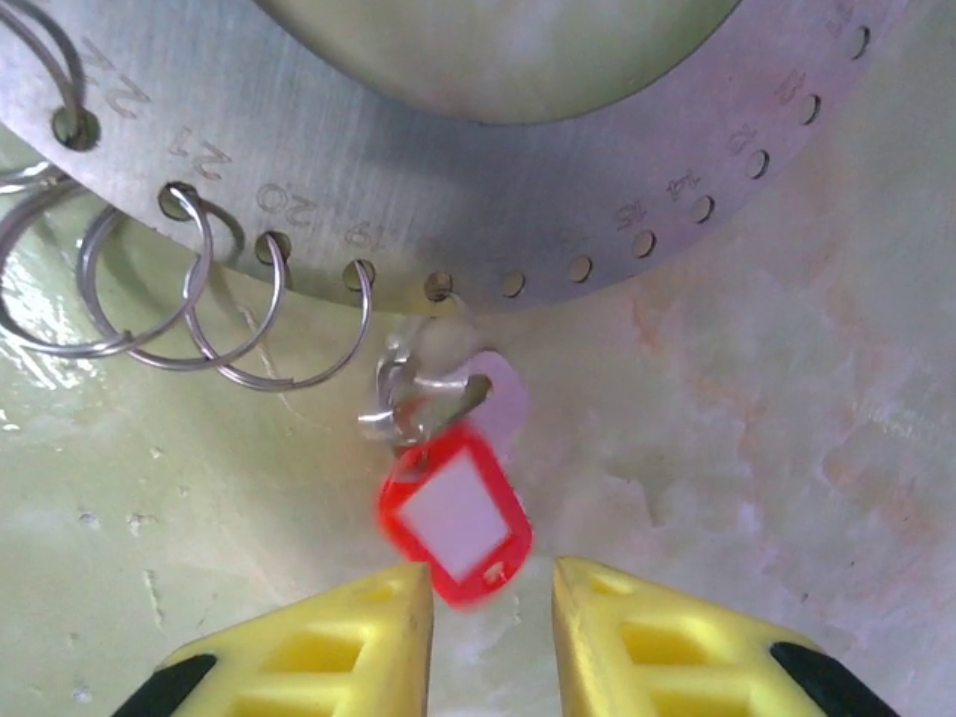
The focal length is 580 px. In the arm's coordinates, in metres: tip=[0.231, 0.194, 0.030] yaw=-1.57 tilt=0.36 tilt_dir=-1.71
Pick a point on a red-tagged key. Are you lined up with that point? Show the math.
Red-tagged key: pixel (456, 520)
Spot straight below the gripper: (467, 535)
Error right in the image: about -0.002 m
Error up in the image: about 0.004 m
Image right, in the arm's axes = (cos(yaw), sin(yaw)) = (cos(-1.57), sin(-1.57)) = (0.001, -1.000)
Image up, in the arm's axes = (-sin(yaw), cos(yaw)) = (1.000, 0.001)
Move = error right * image right + error up * image up = -0.002 * (0.001, -1.000) + 0.004 * (1.000, 0.001) = (0.004, 0.002) m
Target = tip + move = (0.231, 0.194) + (0.004, 0.002) = (0.235, 0.196) m
Length of the move = sqrt(0.004^2 + 0.002^2) = 0.004 m
Lined up (within 0.02 m)? 0.004 < 0.02, so yes
